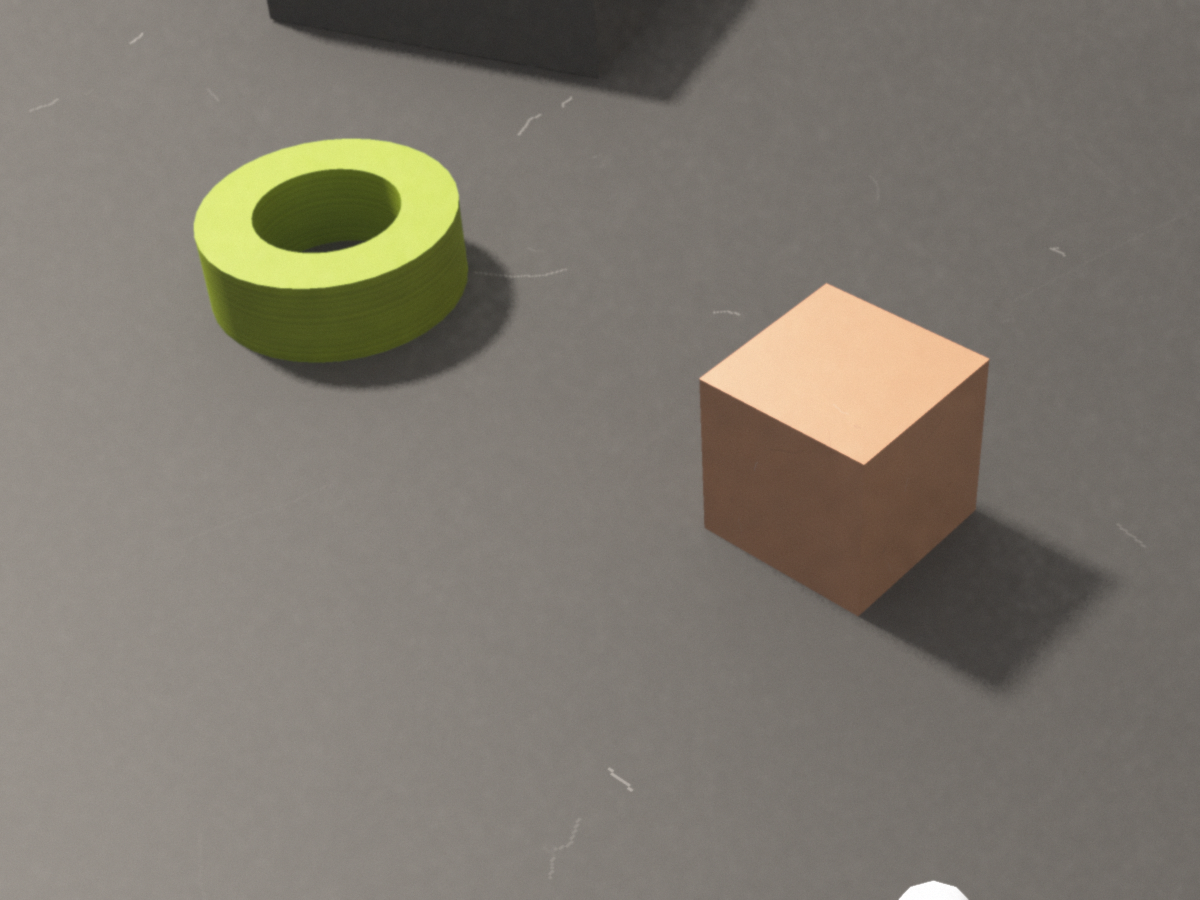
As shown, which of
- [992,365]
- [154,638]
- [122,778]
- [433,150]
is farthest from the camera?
[433,150]

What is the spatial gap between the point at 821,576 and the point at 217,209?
0.159m

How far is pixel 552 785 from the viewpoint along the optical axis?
12.24 inches

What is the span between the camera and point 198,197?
0.449 metres

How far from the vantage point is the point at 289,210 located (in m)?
0.422

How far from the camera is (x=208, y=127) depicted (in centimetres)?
47.3

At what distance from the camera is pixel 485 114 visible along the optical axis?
1.541 feet

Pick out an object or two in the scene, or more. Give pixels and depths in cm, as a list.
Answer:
- block [842,445]: 31.6 cm

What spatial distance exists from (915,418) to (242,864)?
131mm

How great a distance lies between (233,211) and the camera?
40.9 centimetres

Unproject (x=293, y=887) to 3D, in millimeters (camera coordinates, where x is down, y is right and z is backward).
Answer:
(68, -48, -299)

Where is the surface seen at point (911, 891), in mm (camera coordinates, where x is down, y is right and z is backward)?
(50, 35, -216)

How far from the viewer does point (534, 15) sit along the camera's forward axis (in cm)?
47.4

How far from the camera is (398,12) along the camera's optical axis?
19.36 inches

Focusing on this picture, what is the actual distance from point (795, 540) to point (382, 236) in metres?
0.118

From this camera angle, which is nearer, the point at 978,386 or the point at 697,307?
the point at 978,386

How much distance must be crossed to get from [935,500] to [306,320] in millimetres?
135

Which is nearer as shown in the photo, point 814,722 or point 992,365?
point 814,722
